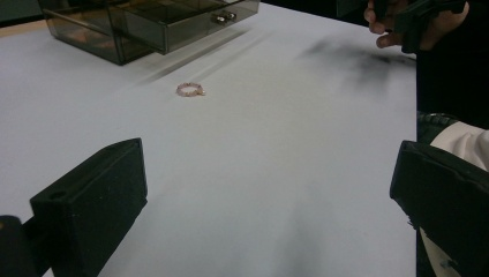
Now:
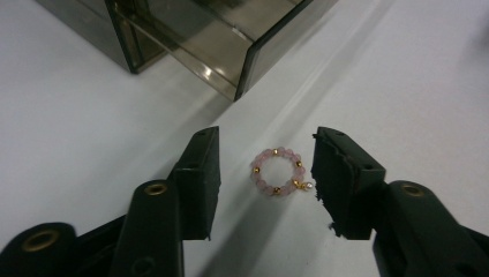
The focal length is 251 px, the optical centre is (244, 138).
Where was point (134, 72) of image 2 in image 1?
[121, 64]
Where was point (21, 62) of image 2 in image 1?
[67, 65]
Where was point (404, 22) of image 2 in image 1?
[266, 44]
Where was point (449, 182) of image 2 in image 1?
[276, 91]
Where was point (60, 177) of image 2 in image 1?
[88, 94]
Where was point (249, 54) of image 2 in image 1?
[162, 28]
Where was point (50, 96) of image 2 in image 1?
[81, 73]
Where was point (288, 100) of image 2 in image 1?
[197, 70]
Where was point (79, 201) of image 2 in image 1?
[96, 99]
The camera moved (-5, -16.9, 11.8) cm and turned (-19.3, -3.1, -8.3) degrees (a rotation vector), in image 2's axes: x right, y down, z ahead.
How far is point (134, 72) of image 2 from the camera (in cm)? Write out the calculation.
Match in image 1: (121, 64)
Lens distortion: small
Corrected for the turn = (121, 64) rotated by (19.3, 3.1, 8.3) degrees = (136, -59)
Disparity in y = -59 - 72 = -131 px
Pixels from centre = -59 - 138 = -197 px
Depth = (focal length * move down - pixels from centre * move ahead) / disparity = (251 * (-16.9) - (-197) * 11.8) / (-131) = (-4241.9 - (-2324.6)) / (-131) = -1917.3 / (-131) = 14.6 cm
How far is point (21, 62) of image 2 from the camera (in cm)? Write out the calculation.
Match in image 1: (67, 65)
Lens distortion: small
Corrected for the turn = (67, 65) rotated by (19.3, 3.1, 8.3) degrees = (75, -66)
Disparity in y = -66 - 62 = -128 px
Pixels from centre = -66 - 138 = -204 px
Depth = (focal length * move down - pixels from centre * move ahead) / disparity = (251 * (-16.9) - (-204) * 11.8) / (-128) = (-4241.9 - (-2407.2)) / (-128) = -1834.7 / (-128) = 14.3 cm
